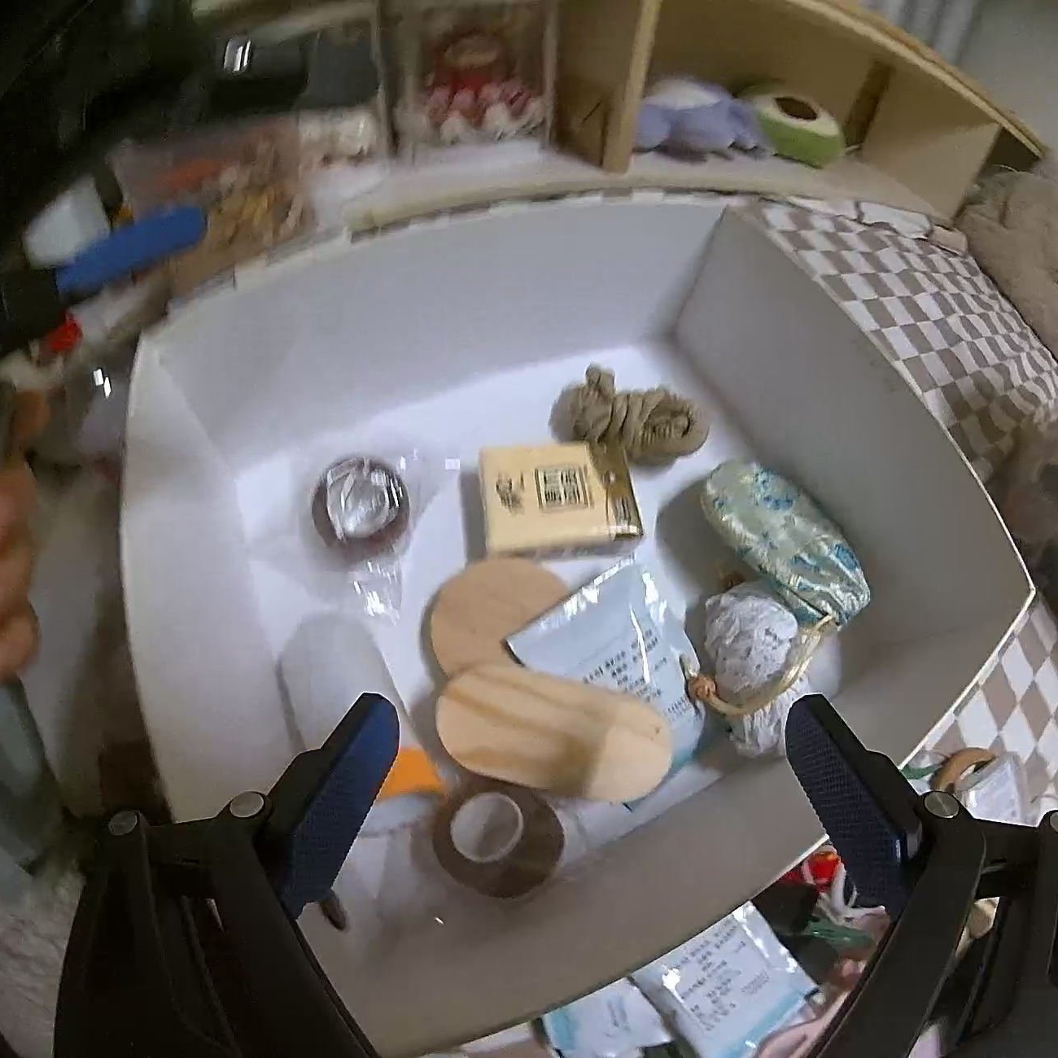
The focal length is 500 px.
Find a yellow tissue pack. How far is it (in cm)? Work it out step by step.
Pixel: (553, 496)
Edges: (481, 505), (631, 486)
Span in the image = sqrt((631 - 481)^2 + (505 - 486)^2) = 151 px
Actual span ≈ 7.2 cm
Distance = focal length * actual span / span in the image = 500 * 7.2 / 151 = 23.8 cm
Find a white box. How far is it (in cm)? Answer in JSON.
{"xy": [819, 343], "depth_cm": 22.5}
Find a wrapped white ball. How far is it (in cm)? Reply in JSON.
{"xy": [744, 643], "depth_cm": 20.9}
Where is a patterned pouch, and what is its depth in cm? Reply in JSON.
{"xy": [786, 538], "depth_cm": 24.6}
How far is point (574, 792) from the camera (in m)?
0.18
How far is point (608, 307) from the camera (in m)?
0.28
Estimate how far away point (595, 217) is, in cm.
20.6
